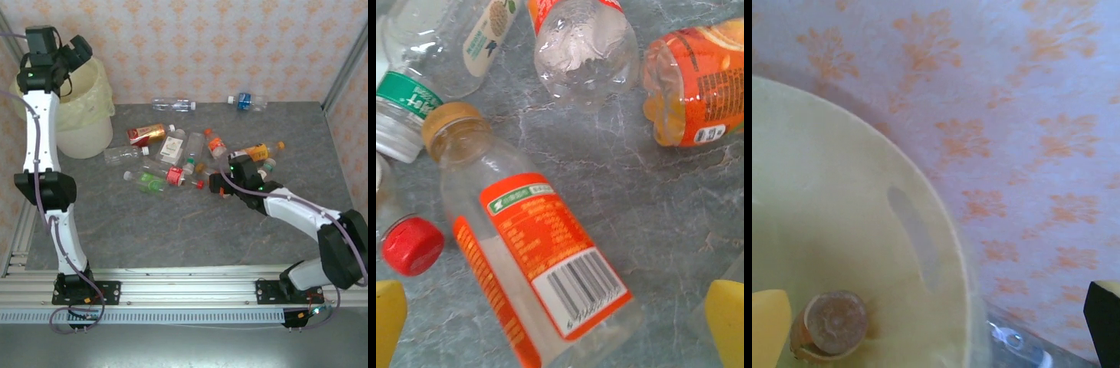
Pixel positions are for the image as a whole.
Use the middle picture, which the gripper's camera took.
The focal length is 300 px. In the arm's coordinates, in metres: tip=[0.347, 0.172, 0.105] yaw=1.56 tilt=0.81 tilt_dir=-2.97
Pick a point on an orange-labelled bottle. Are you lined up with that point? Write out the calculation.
Orange-labelled bottle: at (528, 276)
Where the gripper would land if lowered straight down: (567, 292)
Offset right in the image ≈ -0.015 m
Offset up in the image ≈ 0.006 m
Image right, in the arm's axes = (cos(yaw), sin(yaw)) = (cos(1.56), sin(1.56)) = (0.011, 1.000)
Image up, in the arm's axes = (-sin(yaw), cos(yaw)) = (-1.000, 0.011)
Move = offset right × image right + offset up × image up = -0.015 × (0.011, 1.000) + 0.006 × (-1.000, 0.011) = (-0.006, -0.015) m
Goal = tip + move = (0.347, 0.172) + (-0.006, -0.015) = (0.341, 0.157) m
Length of the move = √((-0.006)² + (-0.015)²) = 0.016 m
Lined up (within 0.02 m)? 0.016 < 0.02, so yes
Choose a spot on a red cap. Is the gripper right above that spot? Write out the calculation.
Red cap: at (412, 245)
Where the gripper would land if lowered straight down: (567, 292)
Offset right in the image ≈ -0.081 m
Offset up in the image ≈ 0.021 m
Image right, in the arm's axes = (cos(yaw), sin(yaw)) = (cos(1.56), sin(1.56)) = (0.011, 1.000)
Image up, in the arm's axes = (-sin(yaw), cos(yaw)) = (-1.000, 0.011)
Move = offset right × image right + offset up × image up = -0.081 × (0.011, 1.000) + 0.021 × (-1.000, 0.011) = (-0.022, -0.081) m
Goal = tip + move = (0.347, 0.172) + (-0.022, -0.081) = (0.325, 0.091) m
Length of the move = √((-0.022)² + (-0.081)²) = 0.084 m
Lined up (within 0.02 m)? 0.084 ≥ 0.02, so no
